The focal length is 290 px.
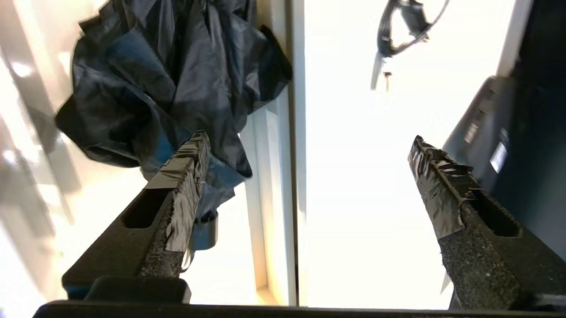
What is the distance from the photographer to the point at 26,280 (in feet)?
0.68

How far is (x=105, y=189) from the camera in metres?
0.32

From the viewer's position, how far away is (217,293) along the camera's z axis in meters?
0.46
